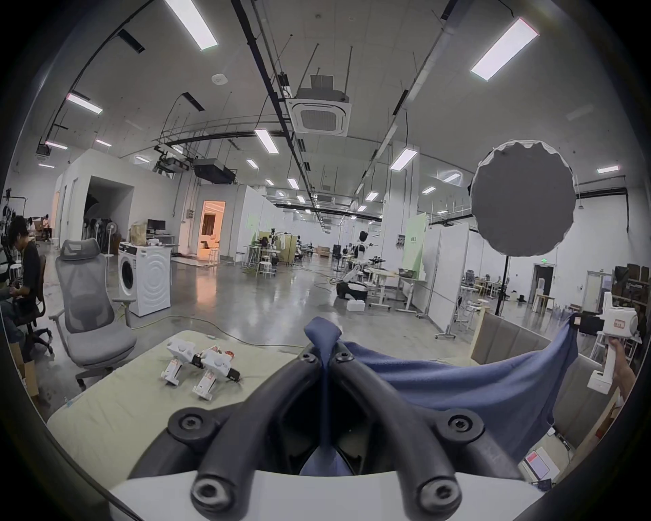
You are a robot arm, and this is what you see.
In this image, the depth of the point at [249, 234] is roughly 691.9 centimeters.
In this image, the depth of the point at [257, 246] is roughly 622.9 centimeters.
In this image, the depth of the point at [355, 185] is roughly 799.6 centimeters.
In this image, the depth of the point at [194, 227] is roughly 627.2 centimeters.
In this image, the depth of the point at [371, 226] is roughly 753.2 centimeters.
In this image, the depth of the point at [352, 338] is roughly 235.2 centimeters.
